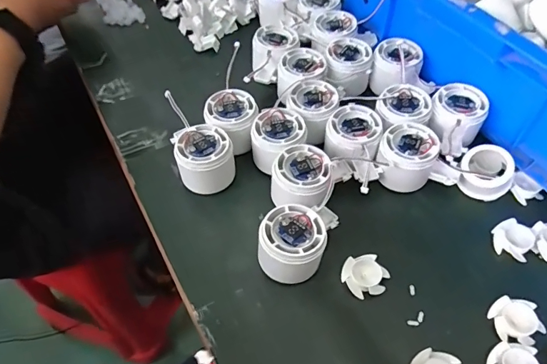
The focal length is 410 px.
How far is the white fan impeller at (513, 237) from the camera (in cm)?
40.3
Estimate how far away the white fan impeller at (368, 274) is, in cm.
38.2
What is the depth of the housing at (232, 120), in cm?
46.6
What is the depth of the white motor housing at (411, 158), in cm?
43.5
